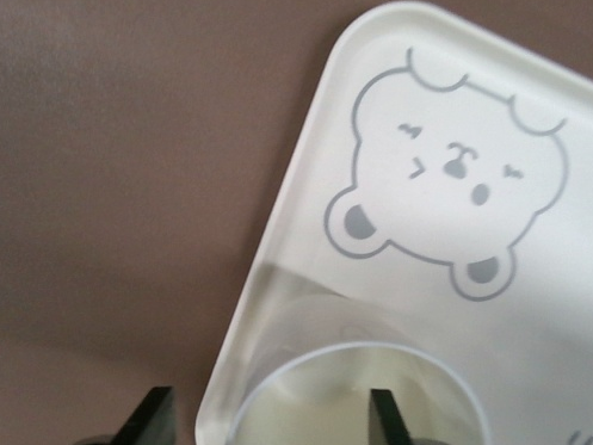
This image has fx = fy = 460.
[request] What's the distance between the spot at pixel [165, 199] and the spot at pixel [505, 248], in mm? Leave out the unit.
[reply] 152
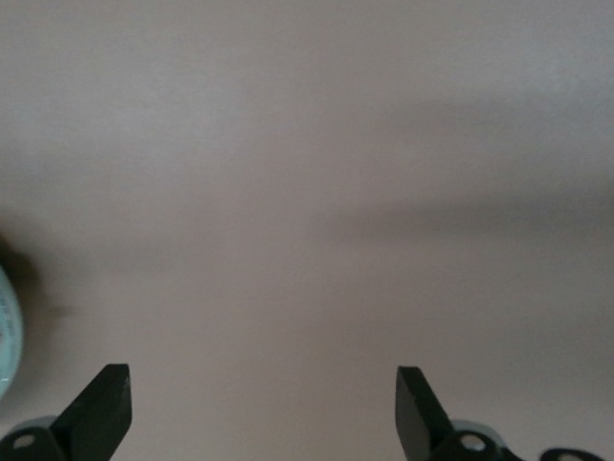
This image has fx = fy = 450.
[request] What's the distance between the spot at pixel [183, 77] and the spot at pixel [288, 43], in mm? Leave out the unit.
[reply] 99
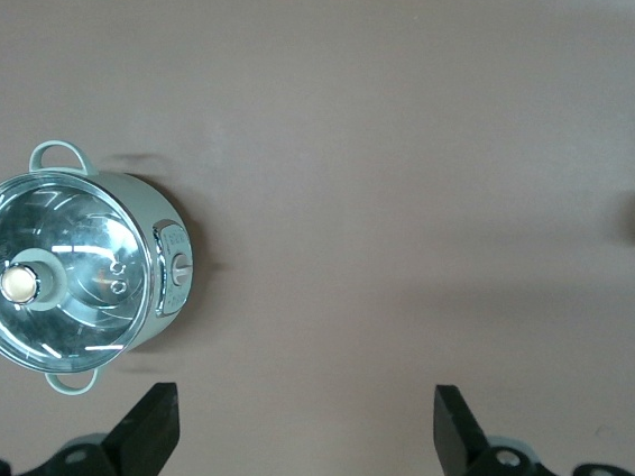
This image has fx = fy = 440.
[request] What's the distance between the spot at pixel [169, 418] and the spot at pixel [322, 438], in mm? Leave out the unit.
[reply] 556
